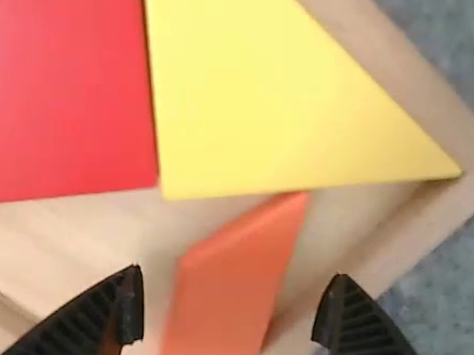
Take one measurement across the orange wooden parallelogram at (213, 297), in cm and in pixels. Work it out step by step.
Actual size ≈ 2.7 cm
Edges: (174, 284), (272, 317)
Size in the image = sqrt((272 - 174)^2 + (317 - 284)^2) = 103 px
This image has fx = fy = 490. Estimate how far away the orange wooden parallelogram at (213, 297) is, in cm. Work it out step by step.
Distance from the camera = focal length * actual size / size in the image = 490 * 2.7 / 103 = 12.8 cm
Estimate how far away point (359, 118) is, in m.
0.11
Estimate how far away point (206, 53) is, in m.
0.10
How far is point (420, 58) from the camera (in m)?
0.10
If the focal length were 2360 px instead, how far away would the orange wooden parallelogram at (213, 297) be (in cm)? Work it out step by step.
Distance from the camera = focal length * actual size / size in the image = 2360 * 2.7 / 103 = 61.9 cm
